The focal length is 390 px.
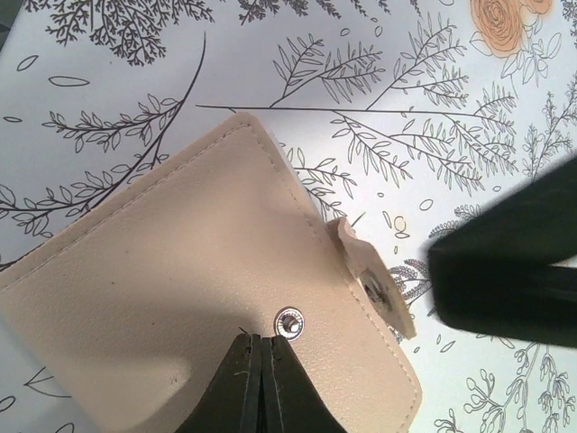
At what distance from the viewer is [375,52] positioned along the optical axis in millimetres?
148

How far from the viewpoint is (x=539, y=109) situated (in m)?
0.20

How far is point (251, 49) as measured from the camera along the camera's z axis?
0.396 ft

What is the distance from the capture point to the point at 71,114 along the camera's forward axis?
0.09 metres

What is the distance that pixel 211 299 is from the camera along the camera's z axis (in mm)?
90

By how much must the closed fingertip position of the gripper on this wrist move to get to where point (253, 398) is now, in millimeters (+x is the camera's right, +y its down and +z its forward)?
(0, -3, -28)

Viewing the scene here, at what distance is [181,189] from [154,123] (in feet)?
0.09

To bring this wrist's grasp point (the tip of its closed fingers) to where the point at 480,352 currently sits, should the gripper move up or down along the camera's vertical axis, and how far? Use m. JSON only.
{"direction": "down", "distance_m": 0.023}

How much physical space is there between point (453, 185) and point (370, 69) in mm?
59

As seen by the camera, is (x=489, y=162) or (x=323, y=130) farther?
(x=489, y=162)

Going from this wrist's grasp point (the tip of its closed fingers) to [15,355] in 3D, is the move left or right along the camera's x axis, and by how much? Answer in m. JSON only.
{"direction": "left", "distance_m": 0.056}

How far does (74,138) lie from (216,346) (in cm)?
6.2

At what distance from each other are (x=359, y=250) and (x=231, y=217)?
0.04 m

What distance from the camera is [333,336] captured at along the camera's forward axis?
0.11 metres

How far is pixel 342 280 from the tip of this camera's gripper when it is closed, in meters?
0.03

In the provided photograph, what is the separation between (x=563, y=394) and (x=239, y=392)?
204 mm

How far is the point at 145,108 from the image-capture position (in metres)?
0.10

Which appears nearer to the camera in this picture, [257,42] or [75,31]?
[75,31]

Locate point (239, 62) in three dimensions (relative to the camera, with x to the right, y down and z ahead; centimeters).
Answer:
(-1.5, -4.7, 11.8)

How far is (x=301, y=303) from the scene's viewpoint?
10.2 cm

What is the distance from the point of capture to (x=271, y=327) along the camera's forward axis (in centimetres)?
9.8

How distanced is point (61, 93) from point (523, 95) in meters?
0.20

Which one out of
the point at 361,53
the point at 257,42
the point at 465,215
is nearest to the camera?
the point at 257,42

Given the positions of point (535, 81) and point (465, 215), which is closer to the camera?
point (465, 215)

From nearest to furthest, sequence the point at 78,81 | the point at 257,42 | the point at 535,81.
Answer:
the point at 78,81 → the point at 257,42 → the point at 535,81

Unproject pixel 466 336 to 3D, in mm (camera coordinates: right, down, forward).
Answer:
(73, 49, 166)

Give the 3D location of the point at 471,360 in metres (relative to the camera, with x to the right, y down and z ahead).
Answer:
(0.075, 0.059, 0.167)
